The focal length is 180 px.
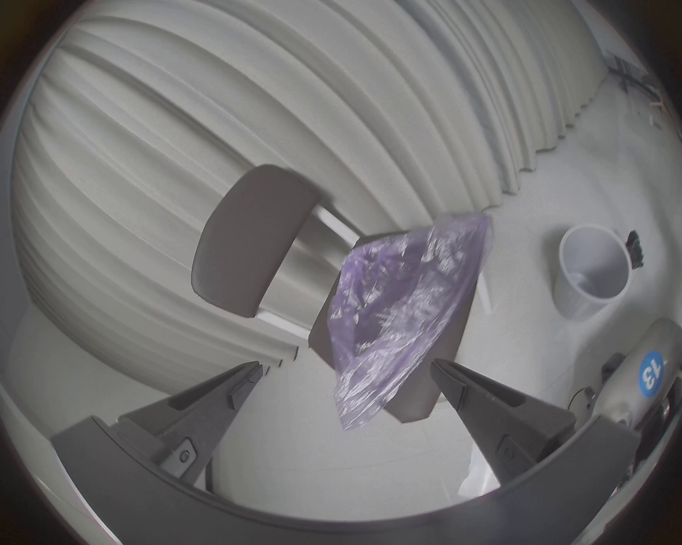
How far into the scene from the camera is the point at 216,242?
370 mm

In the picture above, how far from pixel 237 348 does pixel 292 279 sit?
28.24 inches

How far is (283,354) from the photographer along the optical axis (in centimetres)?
114.8

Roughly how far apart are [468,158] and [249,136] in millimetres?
804

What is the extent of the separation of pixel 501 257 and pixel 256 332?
130.0 cm

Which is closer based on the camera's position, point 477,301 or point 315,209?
point 315,209

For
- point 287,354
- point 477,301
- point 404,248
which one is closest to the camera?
point 404,248

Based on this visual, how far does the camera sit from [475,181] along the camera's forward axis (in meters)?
0.649

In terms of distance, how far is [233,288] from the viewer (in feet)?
1.297

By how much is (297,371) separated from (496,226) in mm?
1396

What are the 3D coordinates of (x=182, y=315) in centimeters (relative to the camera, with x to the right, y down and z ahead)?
(-83.6, 22.3, 77.4)

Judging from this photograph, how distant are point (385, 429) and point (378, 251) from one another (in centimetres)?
70.2

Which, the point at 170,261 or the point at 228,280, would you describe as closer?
the point at 228,280

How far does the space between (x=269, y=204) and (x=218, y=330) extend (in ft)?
2.782

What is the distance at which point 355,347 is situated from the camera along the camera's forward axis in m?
0.316

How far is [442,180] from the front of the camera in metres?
0.640

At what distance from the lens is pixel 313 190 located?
498mm

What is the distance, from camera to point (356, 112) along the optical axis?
0.423 m

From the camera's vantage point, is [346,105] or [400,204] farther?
[400,204]

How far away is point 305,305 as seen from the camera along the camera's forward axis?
35.44 inches

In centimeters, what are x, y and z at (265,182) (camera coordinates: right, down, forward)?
(-19.0, -23.1, 42.1)

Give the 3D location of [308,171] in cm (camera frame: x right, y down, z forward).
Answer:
(-9.9, -31.1, 51.1)

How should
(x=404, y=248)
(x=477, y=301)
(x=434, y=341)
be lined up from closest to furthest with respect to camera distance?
1. (x=434, y=341)
2. (x=404, y=248)
3. (x=477, y=301)
